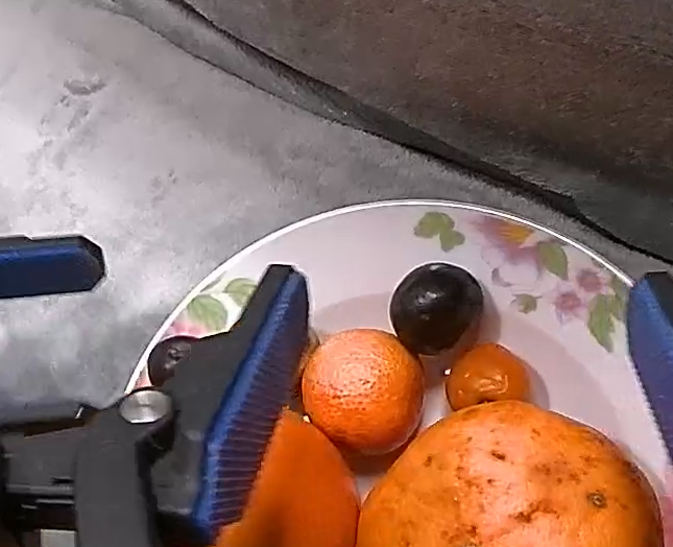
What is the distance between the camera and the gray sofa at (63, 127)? Roughly 0.316 meters.
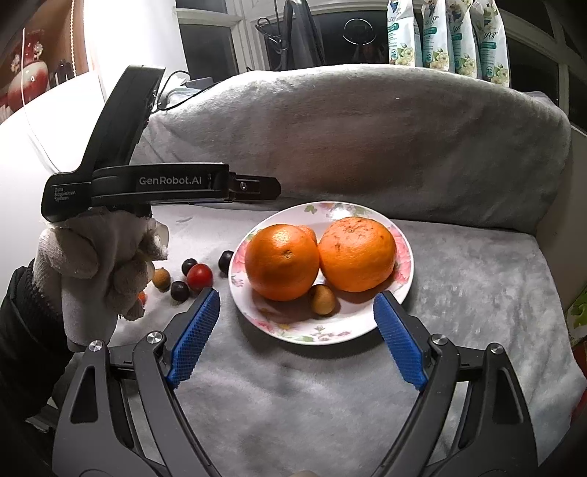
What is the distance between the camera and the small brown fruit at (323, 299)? Roughly 0.182 meters.
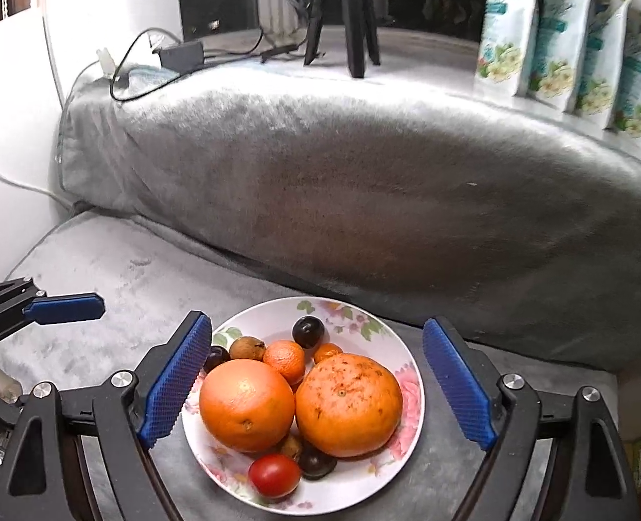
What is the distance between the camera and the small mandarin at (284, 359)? Roughly 0.221 meters.
